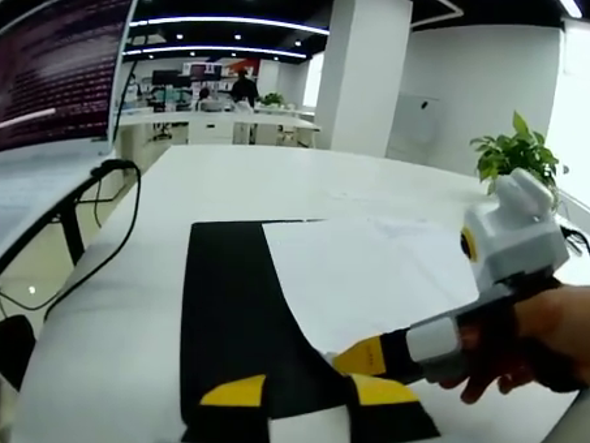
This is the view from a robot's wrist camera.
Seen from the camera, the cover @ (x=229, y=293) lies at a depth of 28.1 cm.
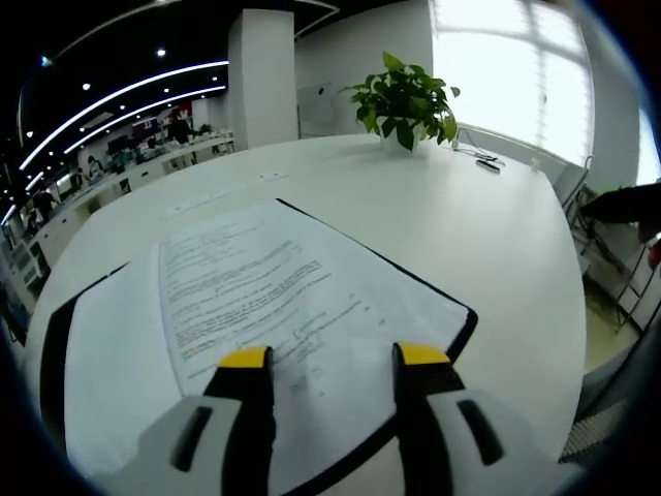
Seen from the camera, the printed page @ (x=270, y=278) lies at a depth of 17.3 cm.
